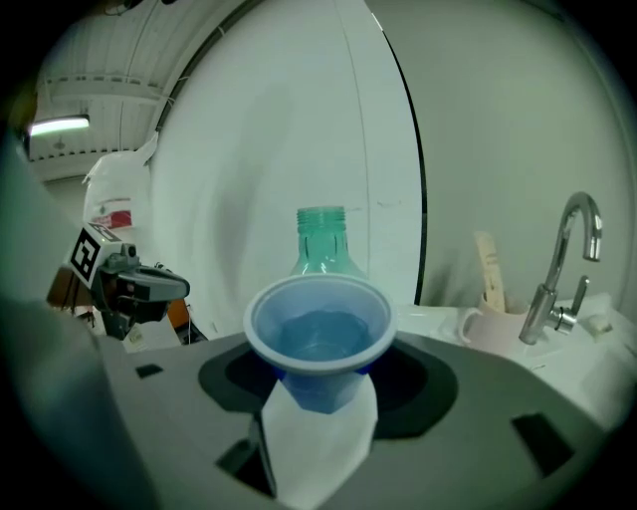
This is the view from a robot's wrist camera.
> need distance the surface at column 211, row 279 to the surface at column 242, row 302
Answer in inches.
~10.6 inches
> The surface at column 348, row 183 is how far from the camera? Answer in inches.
I'd say 10.8 inches.
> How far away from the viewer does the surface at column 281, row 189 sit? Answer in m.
I'd estimate 0.350 metres.
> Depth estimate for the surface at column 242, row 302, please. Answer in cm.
Approximately 54.6 centimetres.
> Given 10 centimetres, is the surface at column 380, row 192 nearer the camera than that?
nope
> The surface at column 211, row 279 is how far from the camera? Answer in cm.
It's roughly 65.4 centimetres from the lens.
